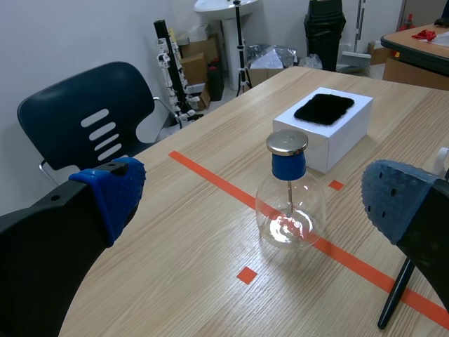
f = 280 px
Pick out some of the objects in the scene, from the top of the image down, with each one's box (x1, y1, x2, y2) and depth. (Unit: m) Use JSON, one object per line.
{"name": "white pedestal sink", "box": [194, 0, 260, 91], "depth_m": 2.076}
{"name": "black tripod", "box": [233, 0, 253, 96], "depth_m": 1.932}
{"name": "black trash bin", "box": [304, 0, 346, 72], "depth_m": 2.198}
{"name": "white box", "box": [187, 25, 210, 43], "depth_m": 2.410}
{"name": "red cloth", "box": [412, 29, 436, 41], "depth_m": 0.868}
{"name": "cardboard box", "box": [180, 34, 220, 63], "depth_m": 2.450}
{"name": "cardboard box", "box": [368, 41, 391, 65], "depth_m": 2.476}
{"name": "clear plastic bag", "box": [246, 44, 297, 69], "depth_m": 2.380}
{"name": "cardboard box", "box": [180, 53, 208, 86], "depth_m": 2.345}
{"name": "clear plastic bag", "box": [299, 54, 323, 70], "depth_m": 2.300}
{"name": "cardboard box", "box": [382, 58, 449, 91], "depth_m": 0.970}
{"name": "dark blue chair", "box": [18, 62, 159, 185], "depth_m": 0.960}
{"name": "cardboard box", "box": [248, 68, 285, 87], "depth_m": 2.263}
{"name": "cardboard box", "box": [191, 84, 210, 112], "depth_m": 2.350}
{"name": "white box", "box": [273, 88, 373, 173], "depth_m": 0.442}
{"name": "clear glass jar", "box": [255, 131, 326, 249], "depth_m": 0.332}
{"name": "black pen", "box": [377, 258, 415, 329], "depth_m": 0.300}

